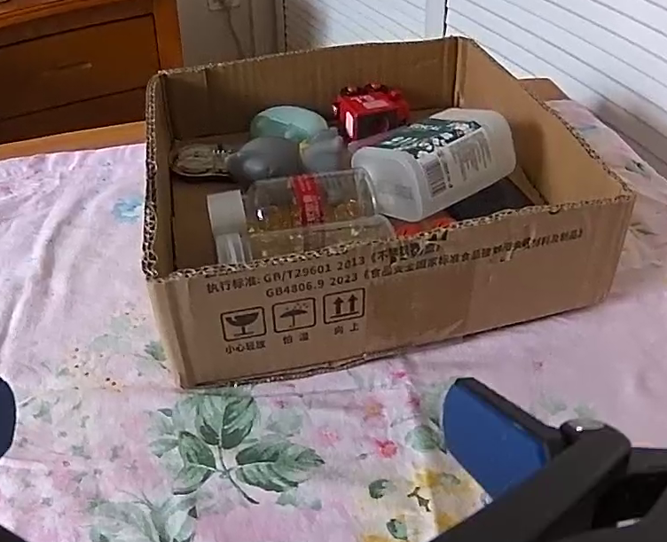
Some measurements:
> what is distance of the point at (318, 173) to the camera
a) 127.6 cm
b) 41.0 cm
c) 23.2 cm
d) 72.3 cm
b)
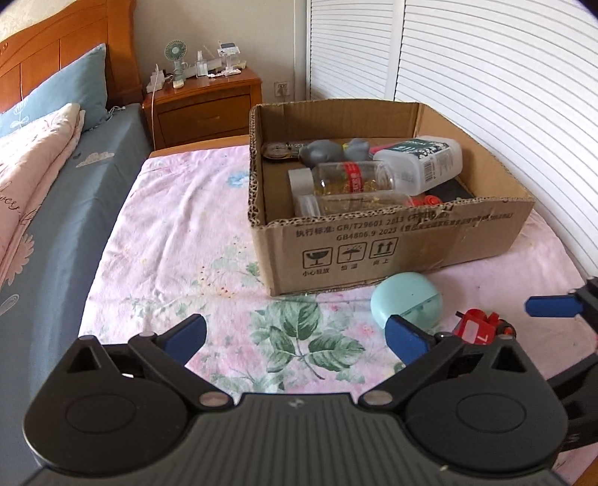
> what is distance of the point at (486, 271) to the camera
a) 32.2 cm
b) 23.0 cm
b)
